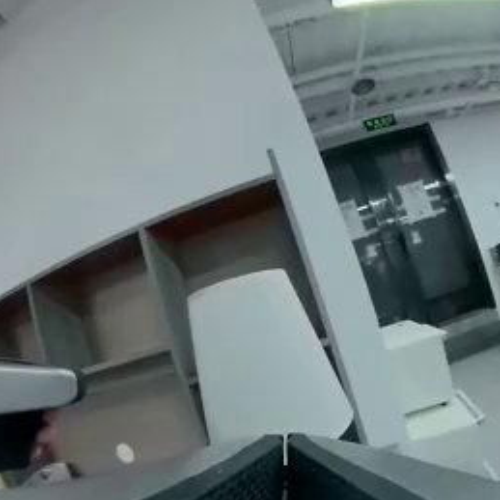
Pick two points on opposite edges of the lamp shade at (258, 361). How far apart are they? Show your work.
Real size ≈ 12.6 cm
Endpoints: (199, 372), (323, 350)
Size in pixels = √((323 - 199)² + (372 - 350)²) = 126 px
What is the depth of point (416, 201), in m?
3.11
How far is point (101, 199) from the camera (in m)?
0.63
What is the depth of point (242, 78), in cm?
61.6
